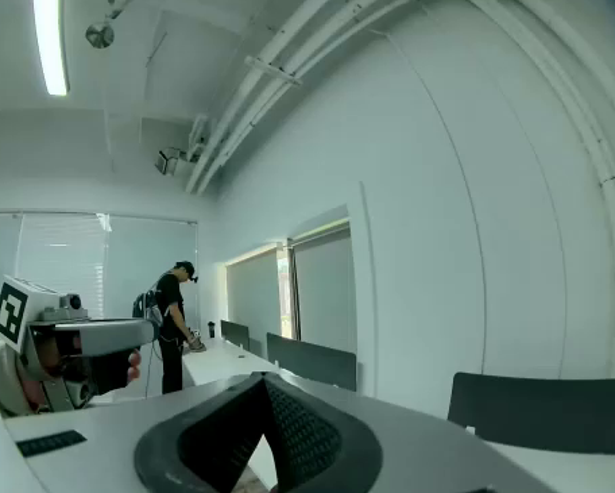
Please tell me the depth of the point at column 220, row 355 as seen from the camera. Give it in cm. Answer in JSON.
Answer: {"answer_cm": 157.2}
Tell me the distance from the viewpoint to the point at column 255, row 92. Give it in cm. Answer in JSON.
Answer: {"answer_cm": 157.7}
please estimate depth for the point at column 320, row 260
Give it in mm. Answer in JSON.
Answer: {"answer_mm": 1586}
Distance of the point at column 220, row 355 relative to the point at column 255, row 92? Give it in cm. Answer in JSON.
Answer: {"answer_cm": 237.4}
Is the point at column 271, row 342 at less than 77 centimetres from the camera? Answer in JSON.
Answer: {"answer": false}
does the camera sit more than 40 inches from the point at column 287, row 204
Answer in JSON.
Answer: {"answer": true}
